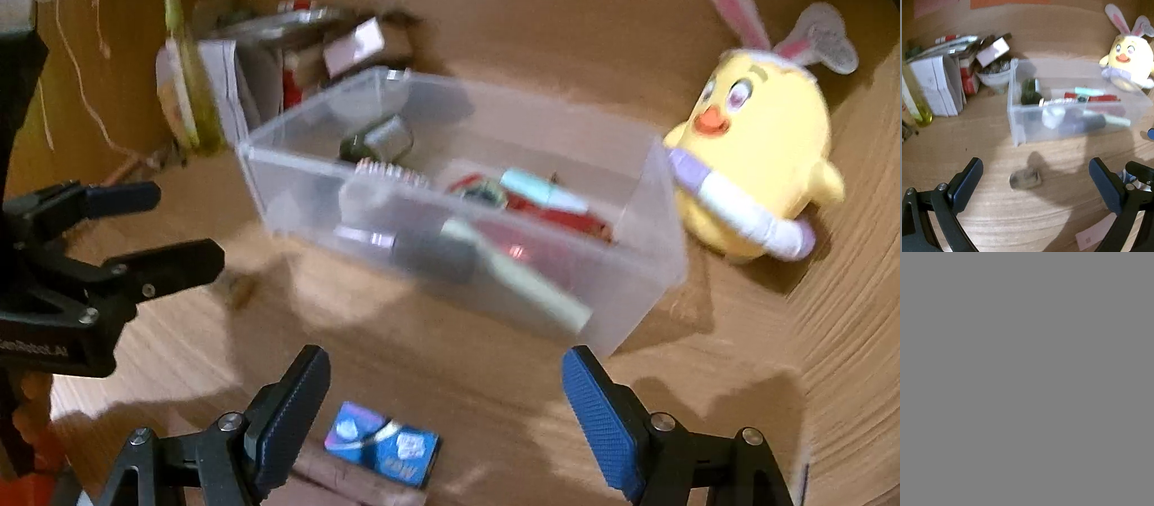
Taking depth into account, the green bottle at pixel (x=1028, y=89) and the white bowl at pixel (x=993, y=79) are 4 inches apart.
Seen from the camera, the yellow bunny-eared chick plush at pixel (x=1130, y=56) lies at a depth of 9 inches.
Looking at the small grey eraser-like block at pixel (x=1025, y=179) and the spot at (x=992, y=79), what sits nearer the lens is the small grey eraser-like block at pixel (x=1025, y=179).
The camera's distance to the green bottle at pixel (x=1028, y=89) comes out to 9 inches.
